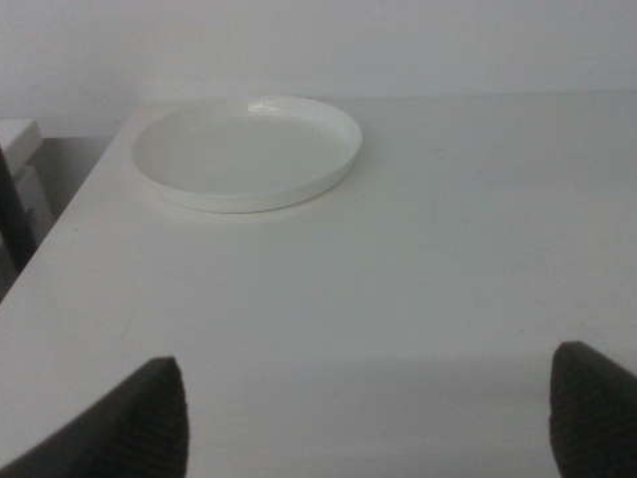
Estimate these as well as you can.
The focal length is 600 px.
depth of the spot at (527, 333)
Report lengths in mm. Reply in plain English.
319 millimeters.

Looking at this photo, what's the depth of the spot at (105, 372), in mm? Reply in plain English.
Maybe 319 millimeters.

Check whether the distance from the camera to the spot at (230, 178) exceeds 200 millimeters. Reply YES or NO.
YES

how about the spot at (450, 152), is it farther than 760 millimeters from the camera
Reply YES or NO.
NO

